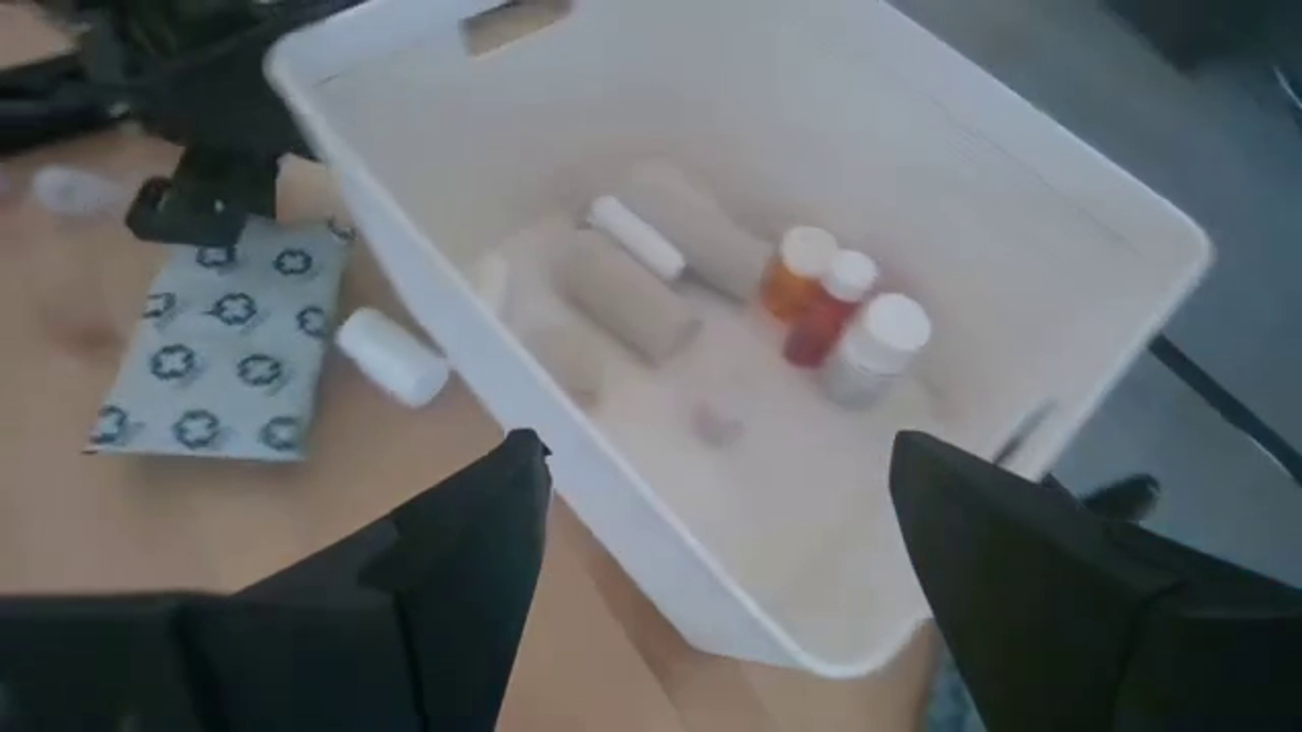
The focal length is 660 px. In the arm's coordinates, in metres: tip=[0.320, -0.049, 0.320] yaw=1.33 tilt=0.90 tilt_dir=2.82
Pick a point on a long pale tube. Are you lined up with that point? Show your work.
Long pale tube: pixel (635, 236)
Where the gripper would land if it went straight down: (620, 678)
Gap right in the image ≈ 0.002 m
Gap up in the image ≈ 0.295 m
Image right, in the arm's axes = (cos(yaw), sin(yaw)) = (cos(1.33), sin(1.33)) = (0.238, 0.971)
Image up, in the arm's axes = (-sin(yaw), cos(yaw)) = (-0.971, 0.238)
Move = gap right × image right + gap up × image up = 0.002 × (0.238, 0.971) + 0.295 × (-0.971, 0.238) = (-0.286, 0.072) m
Target = tip + move = (0.320, -0.049) + (-0.286, 0.072) = (0.034, 0.023) m
Distance to move = √((-0.286)² + 0.072²) = 0.295 m
Lined up (within 0.02 m)? 0.295 ≥ 0.02, so no
